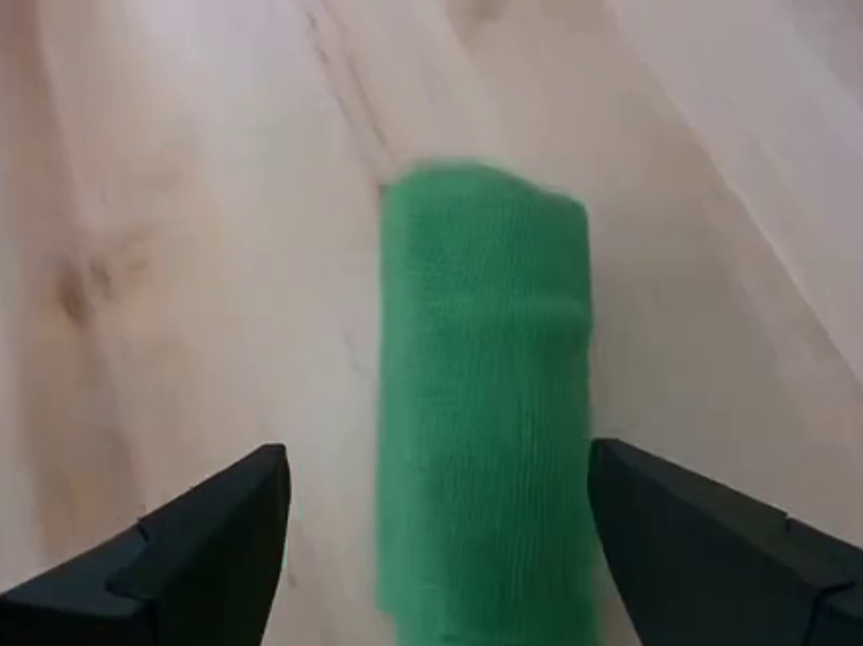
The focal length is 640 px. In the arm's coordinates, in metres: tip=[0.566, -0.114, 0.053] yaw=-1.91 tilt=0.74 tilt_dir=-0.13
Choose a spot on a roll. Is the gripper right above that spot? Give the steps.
Roll: pixel (485, 394)
Spot straight below the gripper: (452, 484)
Error right in the image ≈ 0.007 m
Error up in the image ≈ 0.017 m
Image right, in the arm's axes = (cos(yaw), sin(yaw)) = (cos(-1.91), sin(-1.91)) = (-0.333, -0.943)
Image up, in the arm's axes = (-sin(yaw), cos(yaw)) = (0.943, -0.333)
Move = error right × image right + error up × image up = 0.007 × (-0.333, -0.943) + 0.017 × (0.943, -0.333) = (0.014, -0.012) m
Target = tip + move = (0.566, -0.114) + (0.014, -0.012) = (0.580, -0.126) m
Length of the move = √(0.014² + (-0.012)²) = 0.018 m
Lined up (within 0.02 m)? 0.018 < 0.02, so yes
